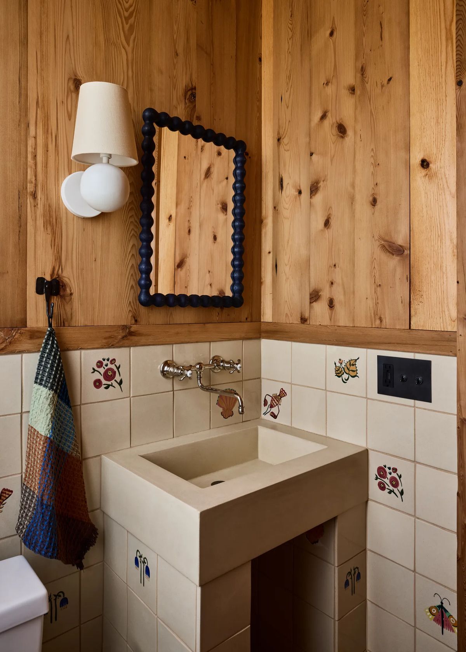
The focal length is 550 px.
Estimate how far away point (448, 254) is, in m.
1.356
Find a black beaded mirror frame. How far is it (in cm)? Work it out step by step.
Pixel: (149, 208)
Edges: (177, 116), (196, 306)
Size in the image = sqrt((196 - 177)**2 + (306 - 116)**2) = 191 px
Physical size ~ 55.4 cm
Distance = focal length * physical size / size in the image = 550 * 55.4 / 191 = 159.5 cm
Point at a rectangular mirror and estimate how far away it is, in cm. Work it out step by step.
Pixel: (190, 214)
Edges: (186, 120), (196, 306)
Size in the image = sqrt((196 - 186)**2 + (306 - 120)**2) = 186 px
Physical size ~ 55.5 cm
Distance = focal length * physical size / size in the image = 550 * 55.5 / 186 = 164.1 cm
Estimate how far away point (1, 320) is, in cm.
132.9
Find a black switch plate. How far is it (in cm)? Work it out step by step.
Pixel: (404, 377)
Edges: (377, 369), (431, 386)
Size in the image = sqrt((431 - 377)**2 + (386 - 369)**2) = 57 px
Physical size ~ 14.9 cm
Distance = focal length * physical size / size in the image = 550 * 14.9 / 57 = 143.8 cm
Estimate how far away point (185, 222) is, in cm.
162.7
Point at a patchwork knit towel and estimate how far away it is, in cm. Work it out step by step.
Pixel: (53, 469)
Edges: (47, 330), (63, 562)
Size in the image = sqrt((63 - 47)**2 + (562 - 330)**2) = 233 px
Physical size ~ 56.5 cm
Distance = focal length * physical size / size in the image = 550 * 56.5 / 233 = 133.4 cm
